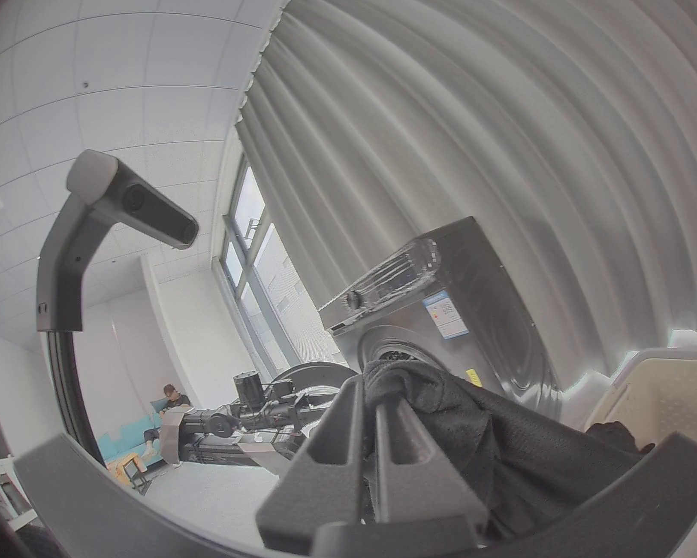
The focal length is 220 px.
Input: Is the surface at 559,128 further back in the scene than the surface at 256,149? Write 1 for yes and 0 for no.
Output: 0
Input: Range to the surface at 494,82 in feet?
Output: approximately 1.6 feet
Input: How far off is the surface at 559,128 from the surface at 218,204 in feet?
Output: approximately 11.6 feet
Input: Depth to the surface at 293,248, please. Answer in feet.
Output: approximately 5.4 feet
Input: i need the depth for the surface at 218,204
Answer in feet.
Output: approximately 9.4 feet
Input: camera to the surface at 267,283 distance pls
Answer in feet.
Output: approximately 9.8 feet
